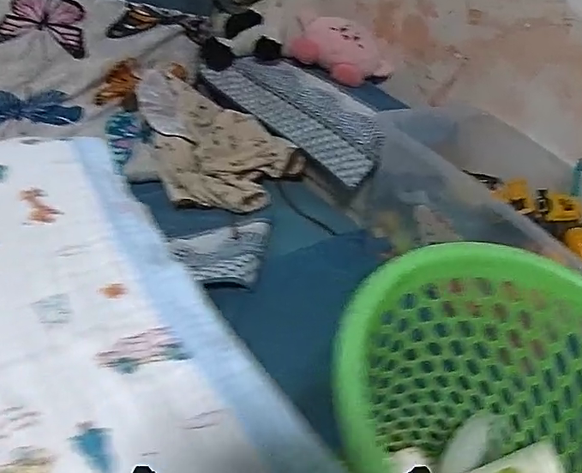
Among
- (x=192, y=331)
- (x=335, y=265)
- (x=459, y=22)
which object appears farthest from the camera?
(x=459, y=22)

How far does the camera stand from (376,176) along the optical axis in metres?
0.871

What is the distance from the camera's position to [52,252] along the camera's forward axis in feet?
1.095

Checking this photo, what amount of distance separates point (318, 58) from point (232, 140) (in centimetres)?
27.9

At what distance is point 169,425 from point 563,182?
851 mm

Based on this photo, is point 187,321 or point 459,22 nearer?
point 187,321

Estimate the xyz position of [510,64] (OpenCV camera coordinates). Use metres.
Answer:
(0.413, -0.346, 0.918)

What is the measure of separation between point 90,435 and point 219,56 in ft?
3.629

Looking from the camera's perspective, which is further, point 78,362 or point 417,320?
point 417,320

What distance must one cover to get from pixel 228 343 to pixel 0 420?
13.5 cm

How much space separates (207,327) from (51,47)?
90.1 cm

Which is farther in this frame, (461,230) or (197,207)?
(197,207)

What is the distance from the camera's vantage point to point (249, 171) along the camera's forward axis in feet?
3.367

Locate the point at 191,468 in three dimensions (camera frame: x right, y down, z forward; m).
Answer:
(-0.047, 0.107, 0.226)

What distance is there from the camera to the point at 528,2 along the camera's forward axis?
0.850m

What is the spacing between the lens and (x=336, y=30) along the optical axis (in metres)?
1.104

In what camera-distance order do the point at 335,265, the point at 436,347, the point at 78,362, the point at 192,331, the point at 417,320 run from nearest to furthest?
the point at 78,362 < the point at 192,331 < the point at 417,320 < the point at 436,347 < the point at 335,265

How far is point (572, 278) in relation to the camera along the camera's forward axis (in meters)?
0.353

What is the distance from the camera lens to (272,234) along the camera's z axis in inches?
36.70

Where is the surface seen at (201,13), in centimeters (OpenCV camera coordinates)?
(-21.9, -57.6, 124.6)

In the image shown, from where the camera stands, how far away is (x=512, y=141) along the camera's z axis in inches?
36.94

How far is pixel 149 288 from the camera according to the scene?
32.1cm

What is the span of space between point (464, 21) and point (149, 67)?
65.5cm
